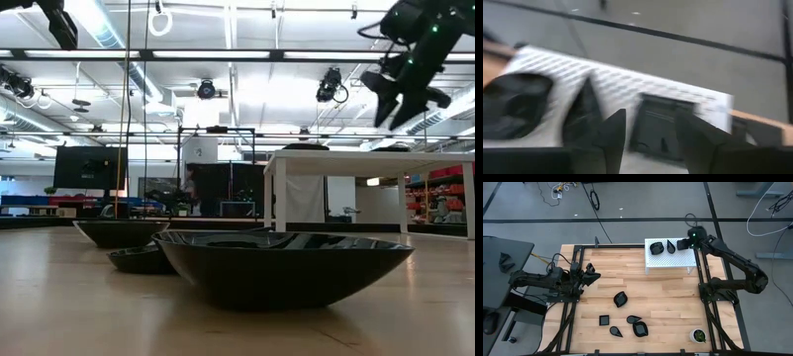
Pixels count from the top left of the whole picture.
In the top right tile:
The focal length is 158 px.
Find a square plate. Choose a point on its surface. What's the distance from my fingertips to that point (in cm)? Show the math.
Where the fingertips would meet: at (652, 115), depth ≈ 10.9 cm
Square plate: at (662, 128), depth ≈ 16.9 cm
Forward = object depth - fingertip depth = 16.9 - 10.9 = 6.0 cm
Right of the fingertips ≈ 1.6 cm
Down from the fingertips ≈ 2.4 cm
Straight-line distance = √(forward² + right² + down²) = √(6.0² + 1.6² + 2.4²) = 6.7 cm
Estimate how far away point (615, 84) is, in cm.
21.4
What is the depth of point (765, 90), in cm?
121.3
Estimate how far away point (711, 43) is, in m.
1.452
